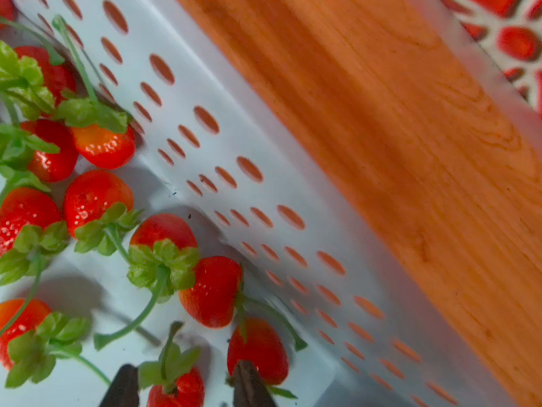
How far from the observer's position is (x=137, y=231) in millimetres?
126

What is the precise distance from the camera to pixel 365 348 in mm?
127

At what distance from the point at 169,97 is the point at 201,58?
0.071 feet

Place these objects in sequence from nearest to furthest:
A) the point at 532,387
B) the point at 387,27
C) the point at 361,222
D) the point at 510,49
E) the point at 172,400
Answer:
the point at 361,222 < the point at 172,400 < the point at 387,27 < the point at 532,387 < the point at 510,49

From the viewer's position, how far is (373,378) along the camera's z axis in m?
0.143

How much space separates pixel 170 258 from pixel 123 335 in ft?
0.124

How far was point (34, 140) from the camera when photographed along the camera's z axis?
0.101m

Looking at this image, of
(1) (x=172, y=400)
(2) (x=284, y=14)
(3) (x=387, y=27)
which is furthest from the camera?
(3) (x=387, y=27)

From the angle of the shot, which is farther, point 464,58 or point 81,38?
point 464,58

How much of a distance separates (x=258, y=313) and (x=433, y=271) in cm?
10.1

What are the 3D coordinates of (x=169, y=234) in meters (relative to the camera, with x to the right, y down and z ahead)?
(-0.039, 0.011, 0.127)

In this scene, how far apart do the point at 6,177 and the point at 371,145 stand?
0.168 m

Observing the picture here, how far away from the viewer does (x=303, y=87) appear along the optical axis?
0.178 m

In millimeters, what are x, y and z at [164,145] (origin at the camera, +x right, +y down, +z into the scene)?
(-37, -19, 115)

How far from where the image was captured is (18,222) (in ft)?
0.336

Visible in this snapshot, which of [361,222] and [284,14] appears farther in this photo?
[284,14]

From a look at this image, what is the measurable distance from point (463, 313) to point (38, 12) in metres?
0.235

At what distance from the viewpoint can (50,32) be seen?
10.6 centimetres

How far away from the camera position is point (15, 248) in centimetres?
10.0

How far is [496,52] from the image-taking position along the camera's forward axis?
0.256 metres

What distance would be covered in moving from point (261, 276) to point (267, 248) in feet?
0.097

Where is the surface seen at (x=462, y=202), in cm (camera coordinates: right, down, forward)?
(9.8, -0.1, 21.8)
